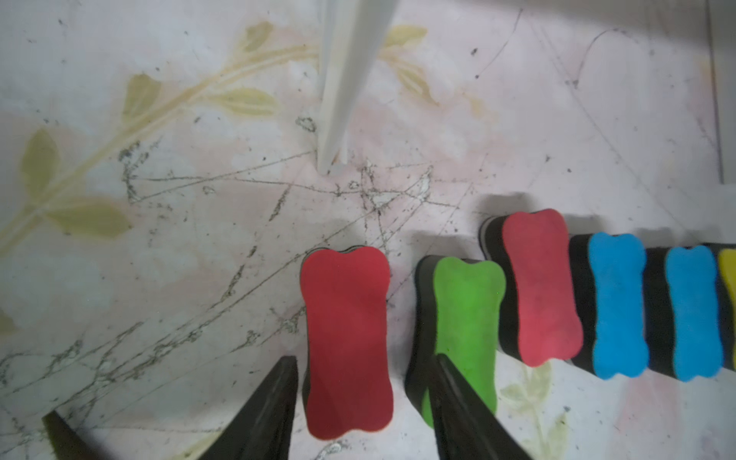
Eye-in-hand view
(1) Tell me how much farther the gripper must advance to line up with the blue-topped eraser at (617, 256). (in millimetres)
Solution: 53 mm
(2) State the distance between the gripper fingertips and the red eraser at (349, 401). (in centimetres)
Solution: 2.0 cm
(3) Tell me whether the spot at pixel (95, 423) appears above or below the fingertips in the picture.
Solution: below
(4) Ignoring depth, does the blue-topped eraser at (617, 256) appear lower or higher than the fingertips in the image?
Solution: higher
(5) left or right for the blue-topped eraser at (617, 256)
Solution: right
